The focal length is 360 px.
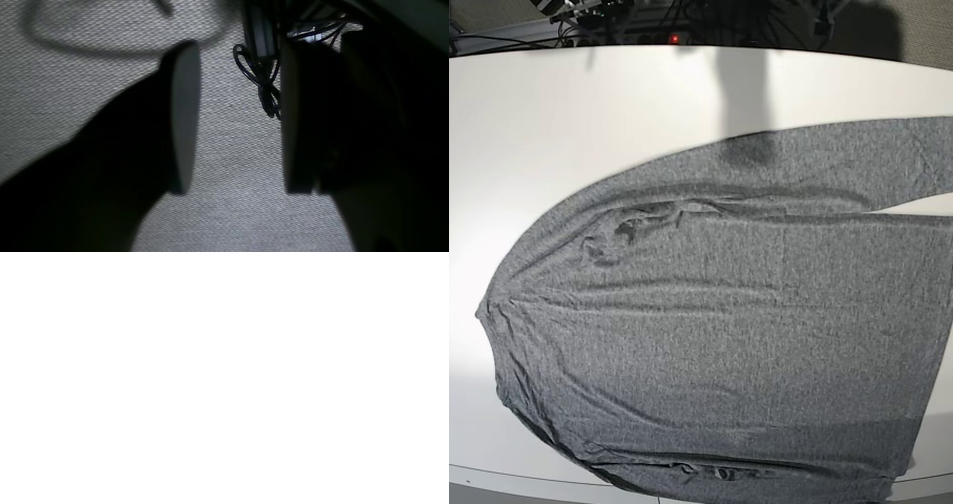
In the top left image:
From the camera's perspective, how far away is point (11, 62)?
2.150 ft

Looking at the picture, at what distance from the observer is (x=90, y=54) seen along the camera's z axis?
2.102 feet

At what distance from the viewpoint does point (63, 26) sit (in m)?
0.62

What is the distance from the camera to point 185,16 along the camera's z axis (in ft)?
1.96

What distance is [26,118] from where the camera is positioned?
718mm

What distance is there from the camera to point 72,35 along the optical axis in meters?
0.62

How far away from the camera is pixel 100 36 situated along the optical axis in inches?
24.53

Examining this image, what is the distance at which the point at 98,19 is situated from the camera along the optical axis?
606 millimetres
